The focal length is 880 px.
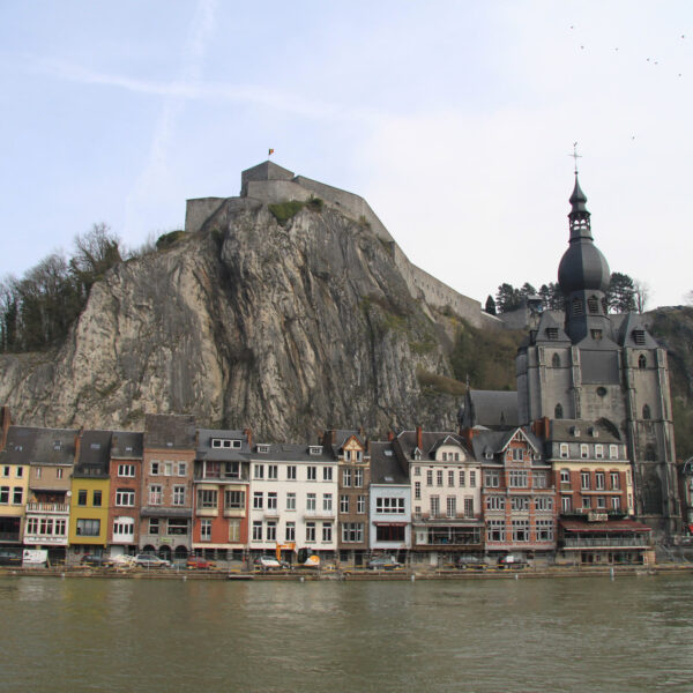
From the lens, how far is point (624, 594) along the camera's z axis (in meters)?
46.5

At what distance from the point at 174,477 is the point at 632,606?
30950mm

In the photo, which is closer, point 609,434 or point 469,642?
point 469,642

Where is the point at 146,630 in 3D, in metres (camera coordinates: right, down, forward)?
(-7.09, 10.03, 31.22)

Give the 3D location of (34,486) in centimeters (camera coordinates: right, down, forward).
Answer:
(-2043, 918, 5772)

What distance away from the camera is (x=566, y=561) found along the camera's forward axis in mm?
63188

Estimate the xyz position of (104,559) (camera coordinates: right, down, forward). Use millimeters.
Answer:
(-14673, 12922, 53531)

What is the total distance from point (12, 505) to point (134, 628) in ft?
97.2

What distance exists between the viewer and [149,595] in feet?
134

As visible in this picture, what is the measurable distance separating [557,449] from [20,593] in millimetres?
40841

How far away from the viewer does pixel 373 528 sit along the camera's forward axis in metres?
61.8

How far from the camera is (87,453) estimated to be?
59812 millimetres

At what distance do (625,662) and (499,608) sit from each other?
40.2 ft

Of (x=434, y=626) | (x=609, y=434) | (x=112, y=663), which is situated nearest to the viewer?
(x=112, y=663)

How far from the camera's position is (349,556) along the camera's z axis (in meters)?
61.3

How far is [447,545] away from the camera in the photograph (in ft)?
203

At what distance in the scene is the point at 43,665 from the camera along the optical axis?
25547 mm

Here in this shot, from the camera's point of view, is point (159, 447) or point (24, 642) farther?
point (159, 447)

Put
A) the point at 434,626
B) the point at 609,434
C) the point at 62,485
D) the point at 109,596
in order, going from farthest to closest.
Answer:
the point at 609,434, the point at 62,485, the point at 109,596, the point at 434,626

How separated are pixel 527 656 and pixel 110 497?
36.6m

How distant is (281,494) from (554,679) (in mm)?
37476

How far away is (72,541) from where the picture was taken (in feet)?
187
